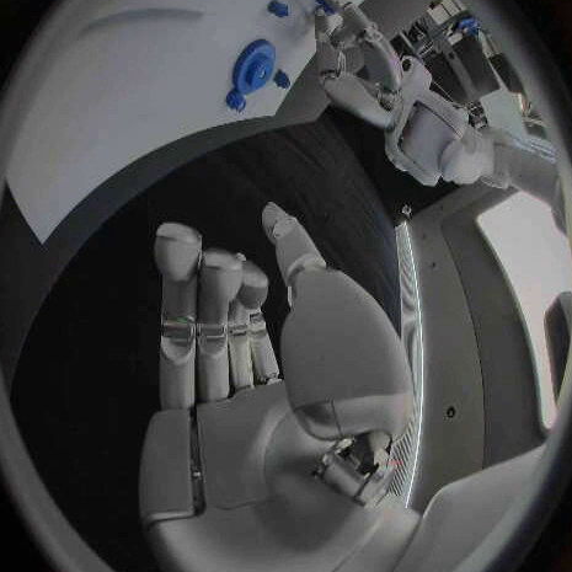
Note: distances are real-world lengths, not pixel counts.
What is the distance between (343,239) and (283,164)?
2.125 feet

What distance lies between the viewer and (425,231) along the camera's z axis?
5.849 feet

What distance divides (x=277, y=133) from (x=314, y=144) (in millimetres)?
463

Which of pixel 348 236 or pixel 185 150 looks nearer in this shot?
pixel 185 150

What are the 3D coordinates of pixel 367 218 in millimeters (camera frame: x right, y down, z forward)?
(880, -586, 1628)

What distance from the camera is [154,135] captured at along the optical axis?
11.0cm

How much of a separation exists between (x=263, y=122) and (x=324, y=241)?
872mm

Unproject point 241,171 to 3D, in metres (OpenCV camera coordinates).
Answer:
(-0.254, -0.534, 0.862)

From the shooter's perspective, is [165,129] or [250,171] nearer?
[165,129]

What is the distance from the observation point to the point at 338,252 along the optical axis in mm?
1173

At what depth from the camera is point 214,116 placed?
163mm

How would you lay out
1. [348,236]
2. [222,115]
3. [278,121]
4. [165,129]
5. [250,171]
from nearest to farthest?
[165,129] → [222,115] → [278,121] → [250,171] → [348,236]

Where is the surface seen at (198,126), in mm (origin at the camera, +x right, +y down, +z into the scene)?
(-109, -162, 155)

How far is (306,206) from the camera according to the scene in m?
1.10

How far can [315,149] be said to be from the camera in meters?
1.39

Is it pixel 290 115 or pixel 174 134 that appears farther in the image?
pixel 290 115

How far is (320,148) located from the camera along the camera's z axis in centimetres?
146.2

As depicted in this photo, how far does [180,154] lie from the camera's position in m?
0.17

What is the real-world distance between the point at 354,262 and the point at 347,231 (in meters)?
0.22

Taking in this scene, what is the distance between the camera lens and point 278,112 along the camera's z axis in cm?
30.3

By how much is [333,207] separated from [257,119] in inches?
45.22

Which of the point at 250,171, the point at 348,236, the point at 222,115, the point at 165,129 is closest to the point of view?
the point at 165,129

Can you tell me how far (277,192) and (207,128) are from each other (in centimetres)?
85.0
